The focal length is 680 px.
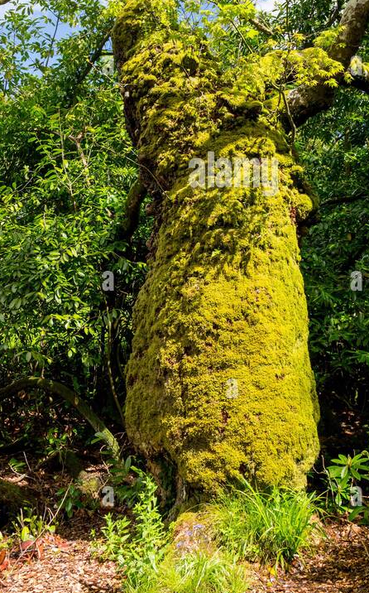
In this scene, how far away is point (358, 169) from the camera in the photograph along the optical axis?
6.87m

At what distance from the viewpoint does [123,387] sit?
6.82 meters

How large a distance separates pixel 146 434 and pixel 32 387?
6.44 feet

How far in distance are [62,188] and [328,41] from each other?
282cm

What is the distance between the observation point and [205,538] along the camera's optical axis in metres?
4.24

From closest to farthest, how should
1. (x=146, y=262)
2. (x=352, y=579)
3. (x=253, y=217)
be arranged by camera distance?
(x=352, y=579), (x=253, y=217), (x=146, y=262)

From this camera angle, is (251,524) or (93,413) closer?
(251,524)

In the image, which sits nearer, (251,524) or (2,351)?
(251,524)

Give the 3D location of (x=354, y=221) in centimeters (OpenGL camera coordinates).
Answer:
(164, 72, -643)

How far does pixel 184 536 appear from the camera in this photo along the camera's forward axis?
430 cm

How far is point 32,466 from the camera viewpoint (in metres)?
6.90

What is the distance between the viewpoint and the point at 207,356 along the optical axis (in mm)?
4675

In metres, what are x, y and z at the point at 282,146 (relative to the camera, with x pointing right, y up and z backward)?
(0.79, 1.22, -5.37)

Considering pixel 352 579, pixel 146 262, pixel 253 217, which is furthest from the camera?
pixel 146 262

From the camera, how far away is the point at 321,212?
22.4 feet

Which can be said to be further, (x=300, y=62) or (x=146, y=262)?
(x=146, y=262)

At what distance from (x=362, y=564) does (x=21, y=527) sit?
8.79 feet

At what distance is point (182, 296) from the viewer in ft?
16.0

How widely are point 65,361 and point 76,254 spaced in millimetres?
1389

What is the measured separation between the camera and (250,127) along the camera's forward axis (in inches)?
207

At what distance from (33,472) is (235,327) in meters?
3.05

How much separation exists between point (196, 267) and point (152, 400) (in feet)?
3.23

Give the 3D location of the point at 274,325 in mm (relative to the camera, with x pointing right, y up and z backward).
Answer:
(626, -197, -4743)
